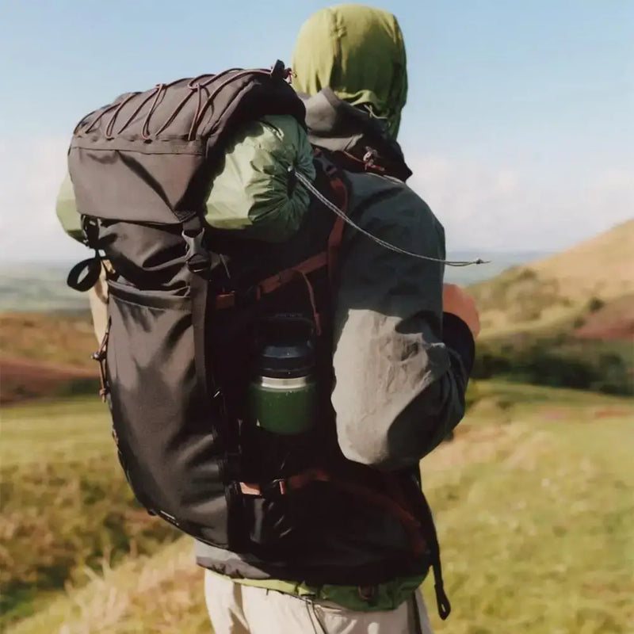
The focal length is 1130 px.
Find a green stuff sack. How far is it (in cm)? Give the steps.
Pixel: (244, 184)
Opposite edges: (61, 222), (313, 167)
Size in pixels = √((313 - 61)² + (222 - 167)²) = 258 px
Actual size ≈ 33.2 cm
Depth = focal length · actual size / size in pixels = 1130 · 33.2 / 258 = 145.4 cm
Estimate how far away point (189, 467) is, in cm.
162.3
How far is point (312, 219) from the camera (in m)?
1.560
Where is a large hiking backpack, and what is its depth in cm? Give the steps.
Pixel: (214, 319)
Opposite edges: (150, 93), (321, 581)
Size in pixels = √((321 - 150)² + (581 - 93)²) = 517 px
Actual size ≈ 72.3 cm
Depth = focal length · actual size / size in pixels = 1130 · 72.3 / 517 = 158.0 cm
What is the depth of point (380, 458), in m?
1.512
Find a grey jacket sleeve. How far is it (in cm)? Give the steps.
Pixel: (396, 338)
Opposite edges: (396, 191), (396, 467)
Size in pixels = 467 - 191 = 276 px
Actual size ≈ 37.0 cm
Depth = focal length · actual size / size in pixels = 1130 · 37.0 / 276 = 151.5 cm
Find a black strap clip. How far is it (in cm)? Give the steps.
Pixel: (196, 246)
Opposite edges: (191, 219), (200, 273)
Size in pixels = √((200 - 191)² + (273 - 219)²) = 55 px
Actual size ≈ 7.2 cm
Depth = focal length · actual size / size in pixels = 1130 · 7.2 / 55 = 147.9 cm
